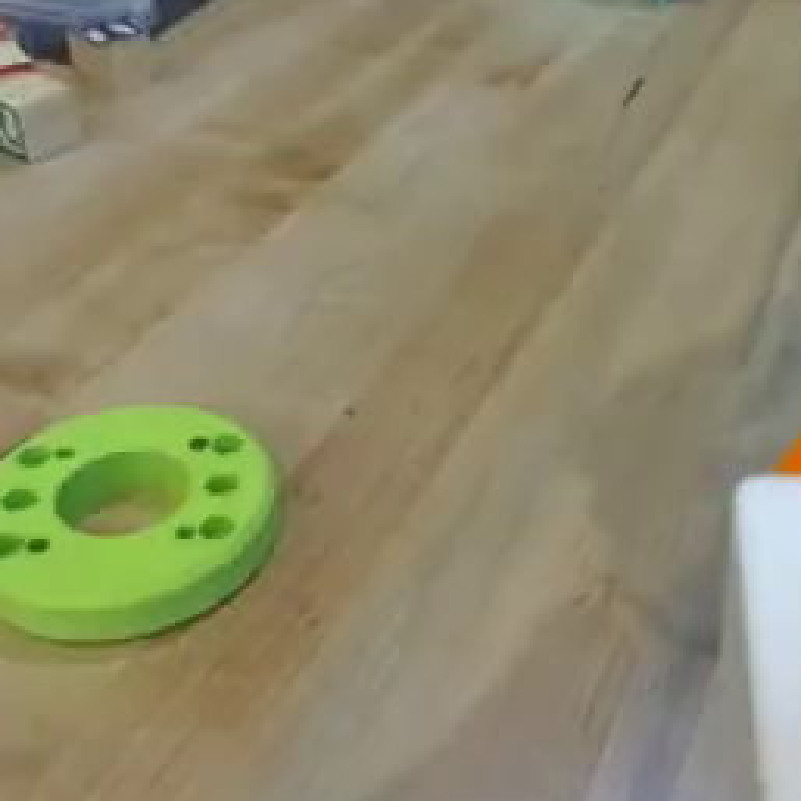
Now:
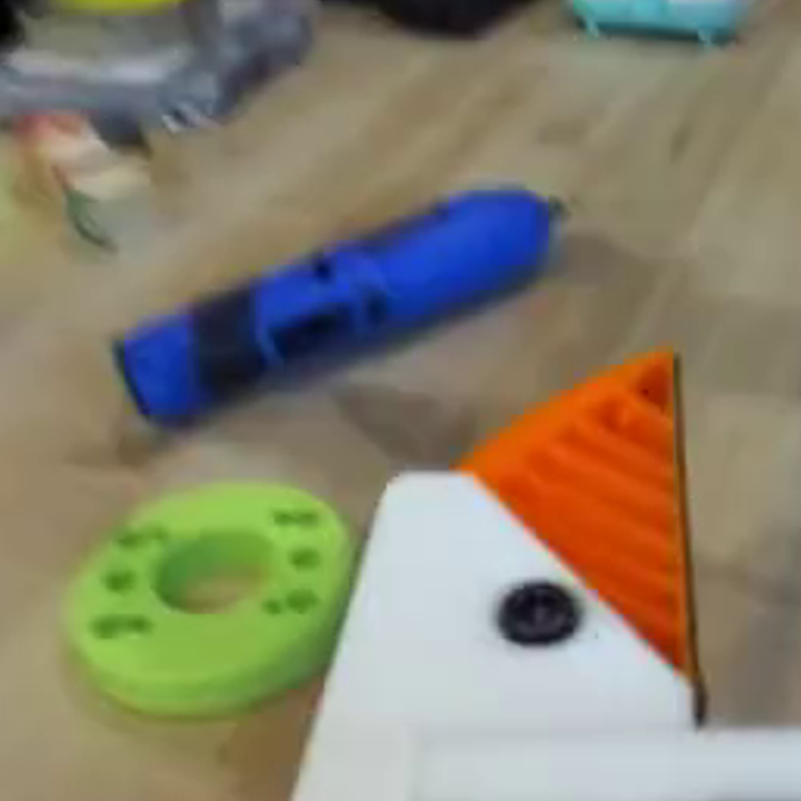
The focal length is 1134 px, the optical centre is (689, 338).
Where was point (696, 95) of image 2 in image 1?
[649, 47]
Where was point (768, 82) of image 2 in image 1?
[722, 40]
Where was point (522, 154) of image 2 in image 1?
[468, 94]
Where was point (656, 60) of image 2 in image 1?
[609, 12]
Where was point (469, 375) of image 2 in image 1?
[402, 311]
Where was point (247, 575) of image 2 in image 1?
[158, 499]
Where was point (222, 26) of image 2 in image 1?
out of view
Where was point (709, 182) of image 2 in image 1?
[658, 134]
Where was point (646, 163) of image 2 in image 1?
[595, 111]
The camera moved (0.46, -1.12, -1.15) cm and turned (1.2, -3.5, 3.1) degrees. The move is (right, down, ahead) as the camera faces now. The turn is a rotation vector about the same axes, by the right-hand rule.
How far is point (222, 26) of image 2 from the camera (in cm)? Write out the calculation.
Match in image 1: out of view, so can't triangulate
Depth: about 71.9 cm
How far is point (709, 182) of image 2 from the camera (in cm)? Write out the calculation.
Match in image 1: (658, 134)
Lens distortion: small
Corrected for the turn = (658, 134) rotated by (-1.2, 3.5, -3.1) degrees = (717, 159)
Parallax in y = 159 - 182 = -23 px
Pixels from centre = 159 - 338 = -179 px
Depth = (focal length * move down - pixels from centre * move ahead) / parallax = (1134 * (-1.12) - (-179) * (-1.15)) / (-23) = (-1270.08 - 205.85) / (-23) = -1475.93 / (-23) = 64.2 cm
